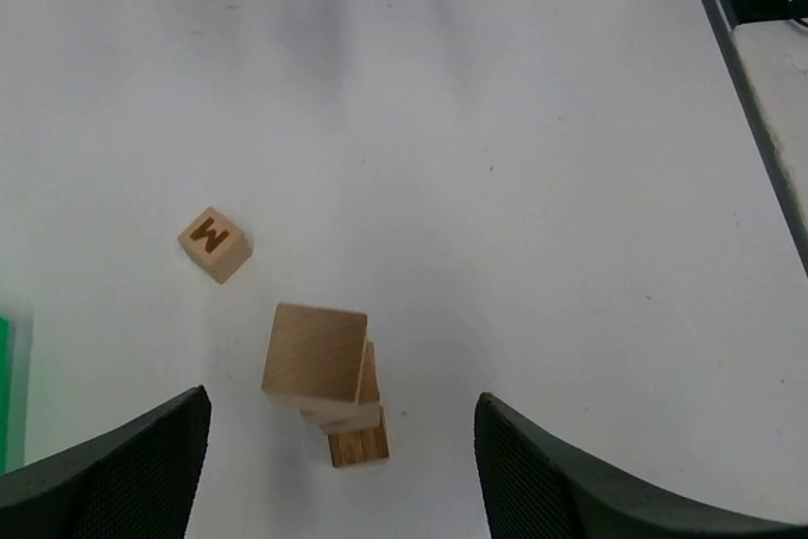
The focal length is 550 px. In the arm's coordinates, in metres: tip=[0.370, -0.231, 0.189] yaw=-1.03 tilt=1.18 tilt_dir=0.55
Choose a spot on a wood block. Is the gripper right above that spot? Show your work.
Wood block: at (215, 243)
Going straight down, the gripper lands at: (345, 421)
Error right in the picture ≈ -0.089 m
Error up in the picture ≈ 0.124 m
Picture right, in the arm's axes = (cos(yaw), sin(yaw)) = (cos(-1.03), sin(-1.03)) = (0.515, -0.857)
Picture up, in the arm's axes = (-sin(yaw), cos(yaw)) = (0.857, 0.515)
Move = error right * picture right + error up * picture up = -0.089 * (0.515, -0.857) + 0.124 * (0.857, 0.515) = (0.060, 0.140) m
Goal = tip + move = (0.370, -0.231) + (0.060, 0.140) = (0.430, -0.091) m
Distance to move = sqrt(0.060^2 + 0.140^2) = 0.152 m
Lined up (within 0.02 m)? 0.152 >= 0.02, so no
